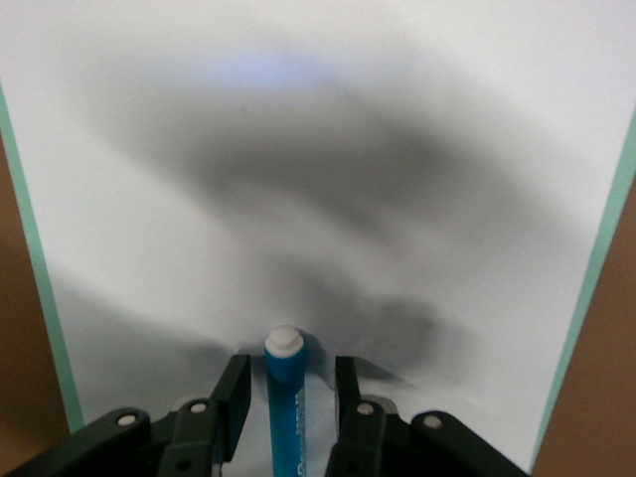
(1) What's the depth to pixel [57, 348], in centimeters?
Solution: 17.5 centimetres
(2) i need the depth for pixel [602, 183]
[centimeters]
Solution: 12.9 centimetres
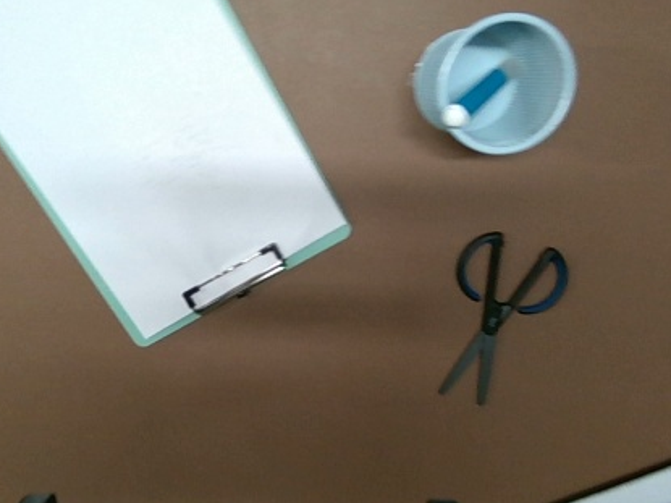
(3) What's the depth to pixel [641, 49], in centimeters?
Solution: 52.6 centimetres
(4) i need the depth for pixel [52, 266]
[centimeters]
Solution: 53.8 centimetres
